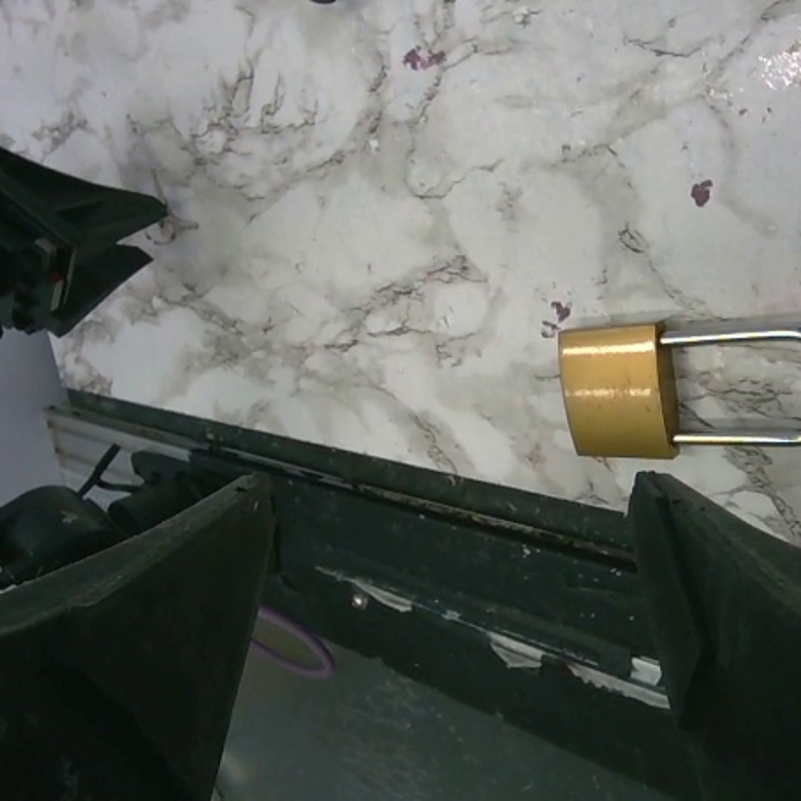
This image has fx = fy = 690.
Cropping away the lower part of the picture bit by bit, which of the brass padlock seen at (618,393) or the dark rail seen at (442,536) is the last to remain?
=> the brass padlock
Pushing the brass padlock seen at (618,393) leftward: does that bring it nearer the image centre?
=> yes
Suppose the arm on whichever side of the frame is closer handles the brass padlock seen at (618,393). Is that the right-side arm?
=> yes
